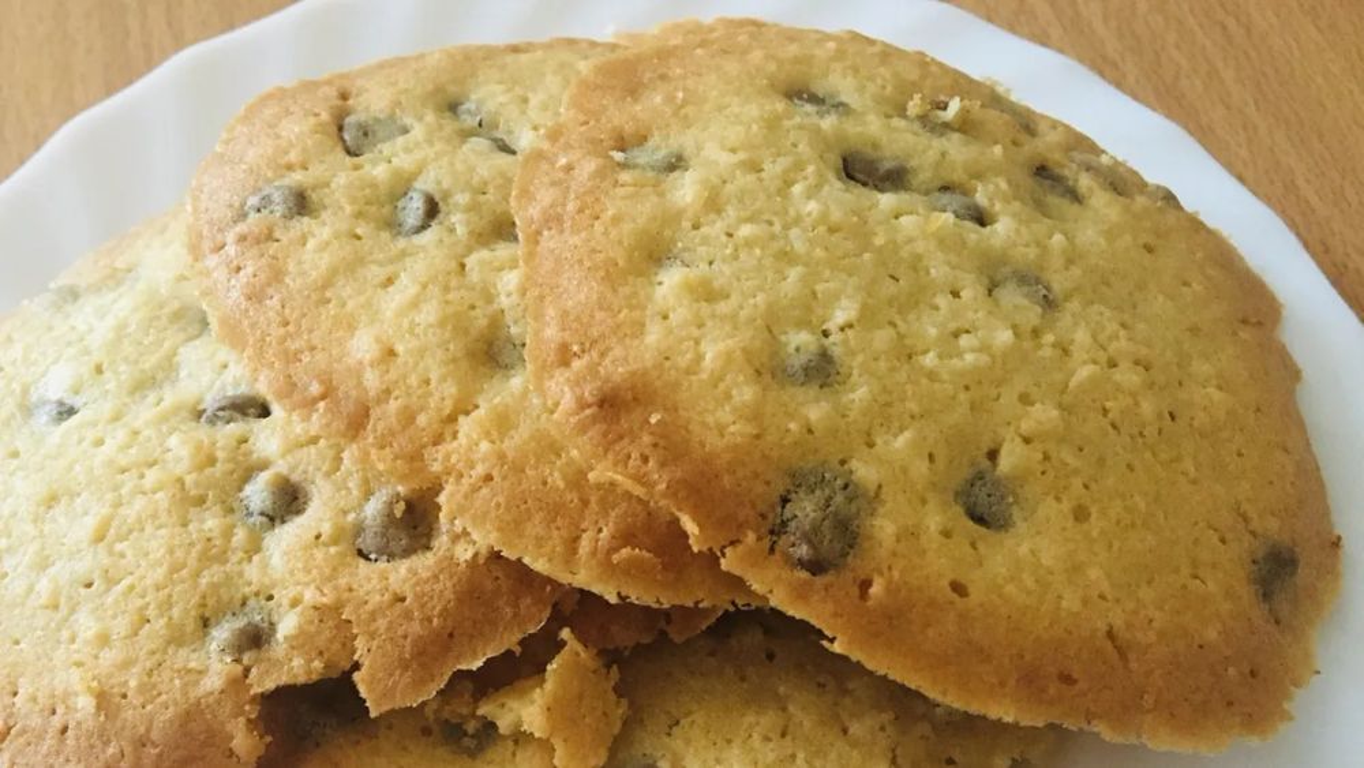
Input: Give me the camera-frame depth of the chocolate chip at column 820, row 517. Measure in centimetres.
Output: 17.6
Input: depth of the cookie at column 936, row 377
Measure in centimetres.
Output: 18.6
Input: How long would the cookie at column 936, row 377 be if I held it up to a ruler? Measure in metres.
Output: 0.086
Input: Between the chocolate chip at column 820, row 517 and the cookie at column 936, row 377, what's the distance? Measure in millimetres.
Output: 20
